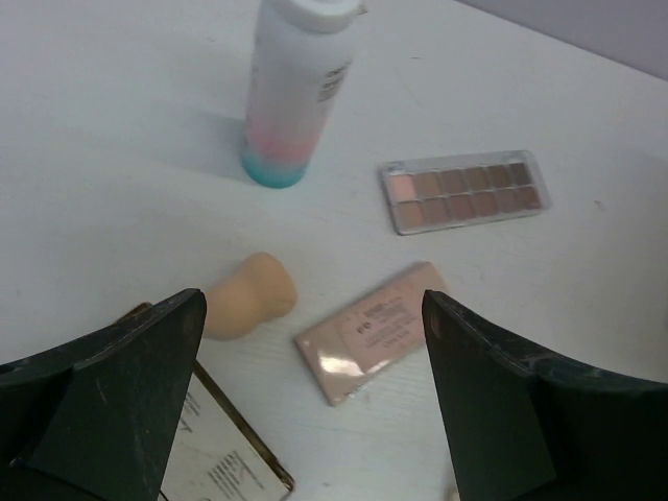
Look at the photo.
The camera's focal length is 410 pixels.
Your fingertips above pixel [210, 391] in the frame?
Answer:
yes
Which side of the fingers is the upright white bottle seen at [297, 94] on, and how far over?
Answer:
8 mm left
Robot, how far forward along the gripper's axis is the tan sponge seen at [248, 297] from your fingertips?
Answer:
around 38 mm
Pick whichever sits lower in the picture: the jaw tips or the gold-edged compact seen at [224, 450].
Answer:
the gold-edged compact seen at [224, 450]
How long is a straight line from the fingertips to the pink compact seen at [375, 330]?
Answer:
around 111 mm
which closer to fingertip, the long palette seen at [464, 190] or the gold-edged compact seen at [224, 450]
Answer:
the gold-edged compact
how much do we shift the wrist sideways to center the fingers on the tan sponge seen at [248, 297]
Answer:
36 mm left
